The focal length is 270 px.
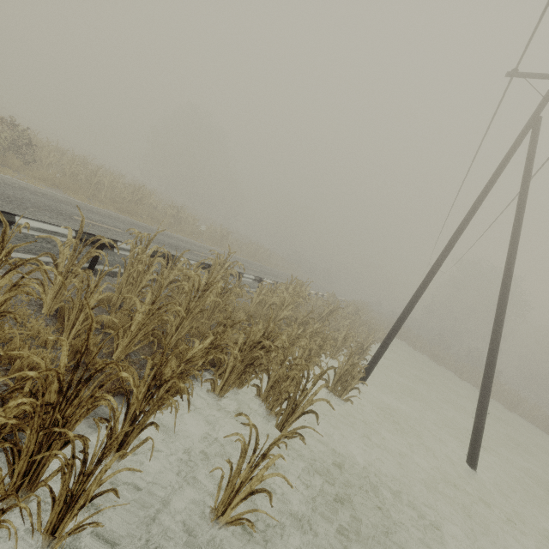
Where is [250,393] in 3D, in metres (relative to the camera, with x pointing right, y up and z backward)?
(-0.57, -2.75, -6.36)

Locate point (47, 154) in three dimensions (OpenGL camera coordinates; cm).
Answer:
(-1179, 622, -1427)

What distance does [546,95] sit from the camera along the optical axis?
8.99 m

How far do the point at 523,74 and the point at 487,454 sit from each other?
14888mm

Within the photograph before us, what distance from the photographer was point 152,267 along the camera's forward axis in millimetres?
5566

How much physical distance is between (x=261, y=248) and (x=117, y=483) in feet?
94.5

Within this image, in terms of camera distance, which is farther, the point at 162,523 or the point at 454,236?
the point at 454,236

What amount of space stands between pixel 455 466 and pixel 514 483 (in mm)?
3723

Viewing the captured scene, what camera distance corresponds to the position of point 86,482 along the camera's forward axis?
2232 millimetres

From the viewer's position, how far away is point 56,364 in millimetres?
3635

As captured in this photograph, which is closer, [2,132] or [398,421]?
[398,421]

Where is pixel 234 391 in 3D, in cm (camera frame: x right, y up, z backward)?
(-84, -245, -575)

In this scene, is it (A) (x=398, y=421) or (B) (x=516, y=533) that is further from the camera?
(A) (x=398, y=421)

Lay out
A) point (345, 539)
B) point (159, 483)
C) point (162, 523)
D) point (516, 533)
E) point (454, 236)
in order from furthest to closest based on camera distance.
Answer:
point (454, 236), point (516, 533), point (345, 539), point (159, 483), point (162, 523)

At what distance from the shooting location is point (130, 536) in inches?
110

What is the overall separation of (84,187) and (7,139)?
3790mm

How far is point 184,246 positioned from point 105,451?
13291 millimetres

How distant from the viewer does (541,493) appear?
35.0 ft

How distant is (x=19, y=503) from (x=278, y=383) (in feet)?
14.5

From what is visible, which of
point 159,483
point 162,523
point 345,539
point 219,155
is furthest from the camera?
point 219,155
